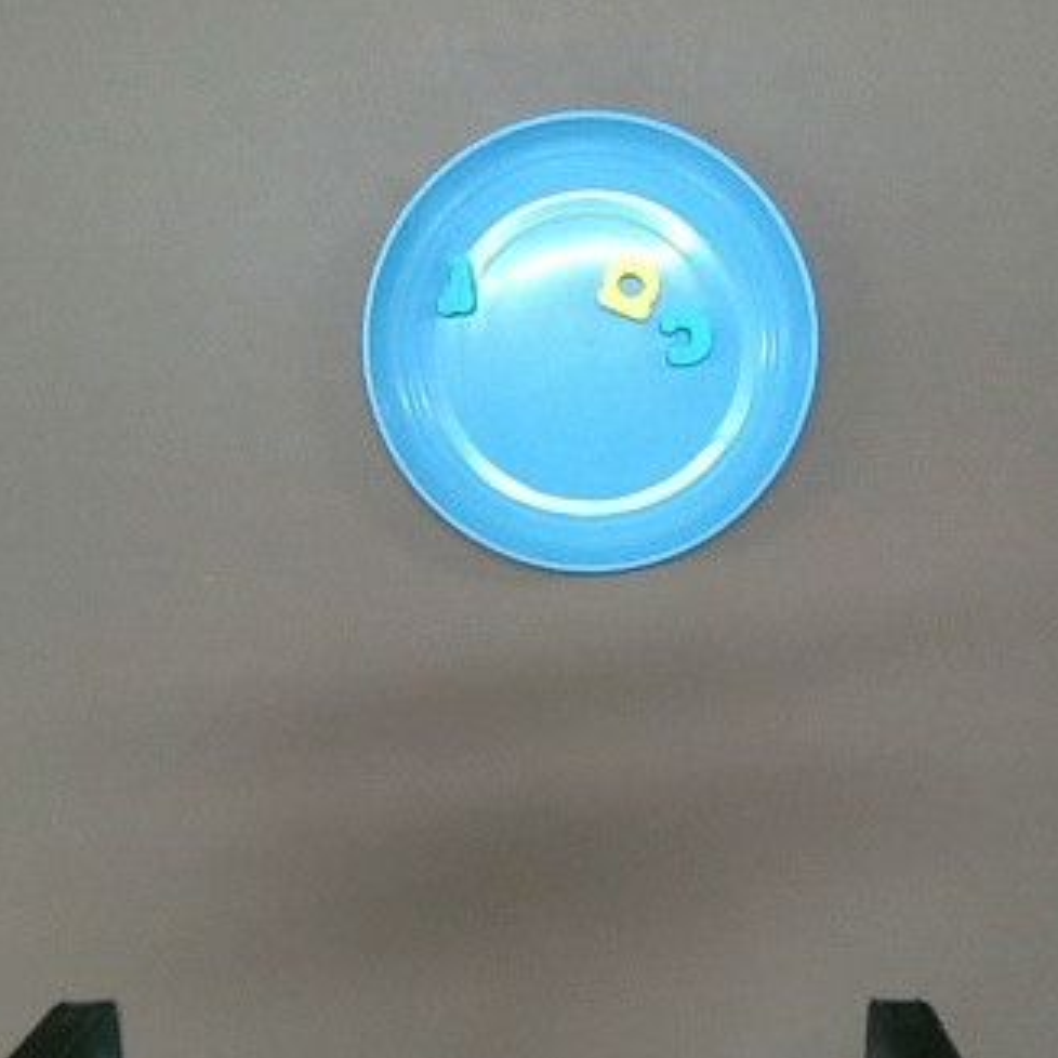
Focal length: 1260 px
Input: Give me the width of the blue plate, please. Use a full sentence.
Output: The breadth of the blue plate is about 19.7 cm.
